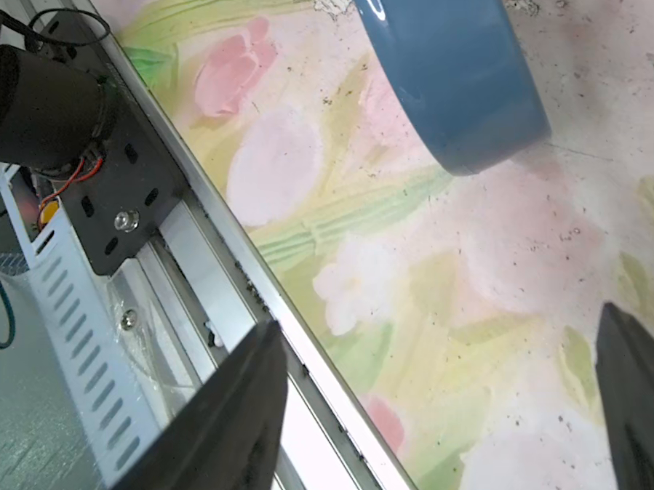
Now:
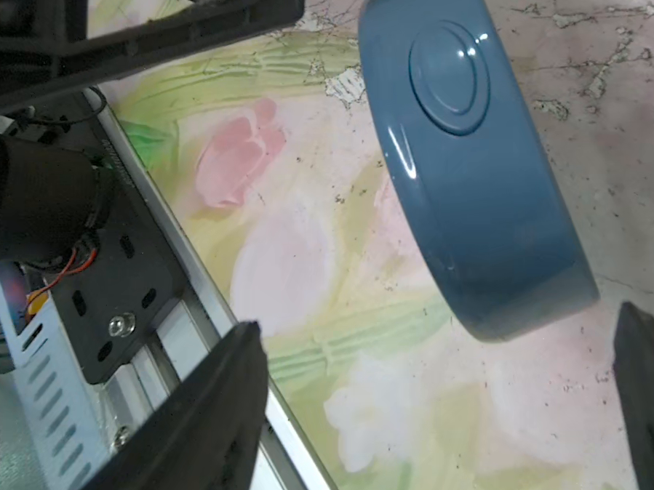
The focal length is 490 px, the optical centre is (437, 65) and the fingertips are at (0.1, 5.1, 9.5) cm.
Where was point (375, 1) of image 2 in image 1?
out of view
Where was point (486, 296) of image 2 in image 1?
[449, 122]
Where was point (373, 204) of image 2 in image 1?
[358, 103]
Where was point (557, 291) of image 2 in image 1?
[515, 125]
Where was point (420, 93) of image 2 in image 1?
out of view
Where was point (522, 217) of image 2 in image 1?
[475, 44]
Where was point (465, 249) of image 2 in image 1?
[426, 76]
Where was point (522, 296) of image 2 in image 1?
[483, 126]
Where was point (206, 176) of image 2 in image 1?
[204, 90]
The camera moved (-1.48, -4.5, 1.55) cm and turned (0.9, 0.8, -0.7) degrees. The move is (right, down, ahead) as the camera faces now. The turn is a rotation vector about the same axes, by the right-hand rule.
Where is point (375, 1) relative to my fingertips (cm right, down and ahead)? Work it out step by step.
Match in image 1: out of view, so can't triangulate
Depth ~ 15.6 cm
Right of the camera = (x - centre x) * depth / focal length = (375 - 437) * 15.6 / 490 = -2.0 cm
Down from the camera = (y - centre y) * depth / focal length = (1 - 65) * 15.6 / 490 = -2.0 cm
Offset = (right, down, depth) - fingertips = (-2.0, -2.0, 15.6) - (0.1, 5.1, 9.5) = (-2.1, -7.1, 6.1) cm
Between the fingers? no
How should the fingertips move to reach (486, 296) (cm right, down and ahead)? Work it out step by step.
Match in image 1: (449, 122)
Lens distortion: small
Without the rotation = (449, 122) rotated by (-0.9, -0.8, 0.7) degrees = (441, 130)
Shift in y = 130 - 296 = -166 px
Pixels from centre = 130 - 65 = 65 px
Depth = (focal length * move down - pixels from centre * move ahead) / shift = (490 * (-4.5) - 65 * 1.55) / (-166) = (-2205 - 100.75) / (-166) = -2305.75 / (-166) = 13.9 cm
Right of the camera ~ 1.4 cm
Down from the camera ~ 6.1 cm
Offset = (right, down, depth) - fingertips = (1.4, 6.1, 13.9) - (0.1, 5.1, 9.5) = (1.3, 1.0, 4.4) cm
Between the fingers? no
